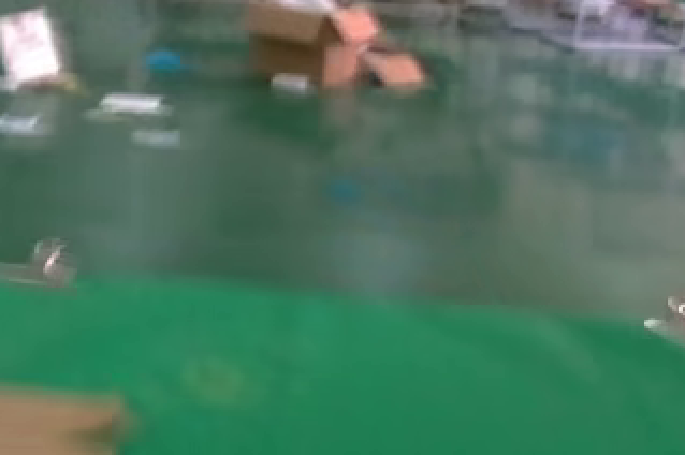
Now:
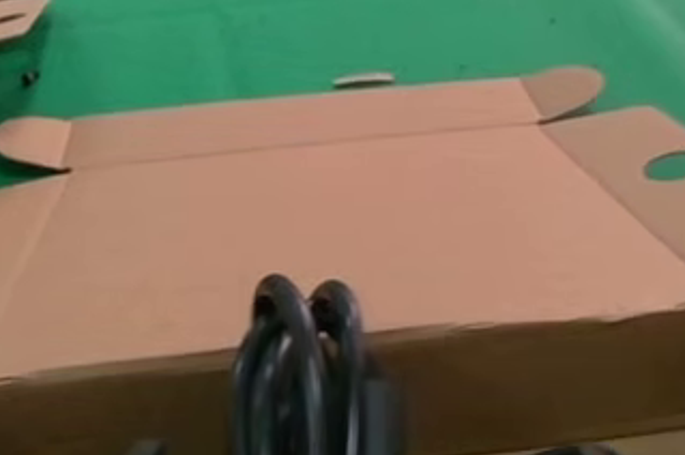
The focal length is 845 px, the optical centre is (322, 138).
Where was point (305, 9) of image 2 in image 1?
out of view
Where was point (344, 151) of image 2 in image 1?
out of view
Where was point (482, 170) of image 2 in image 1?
out of view
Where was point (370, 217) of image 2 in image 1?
out of view
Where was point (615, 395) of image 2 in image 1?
out of view
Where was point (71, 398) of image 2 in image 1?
out of view
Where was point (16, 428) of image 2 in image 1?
out of view
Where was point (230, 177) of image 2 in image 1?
out of view
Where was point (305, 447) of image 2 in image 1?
out of view
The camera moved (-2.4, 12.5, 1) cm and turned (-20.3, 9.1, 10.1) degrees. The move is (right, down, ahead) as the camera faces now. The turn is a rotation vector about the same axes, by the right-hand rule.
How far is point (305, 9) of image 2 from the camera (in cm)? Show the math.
Match in image 1: out of view, so can't triangulate
Estimated depth ≈ 53.4 cm
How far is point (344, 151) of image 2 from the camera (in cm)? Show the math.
Match in image 1: out of view, so can't triangulate
Estimated depth ≈ 39.8 cm
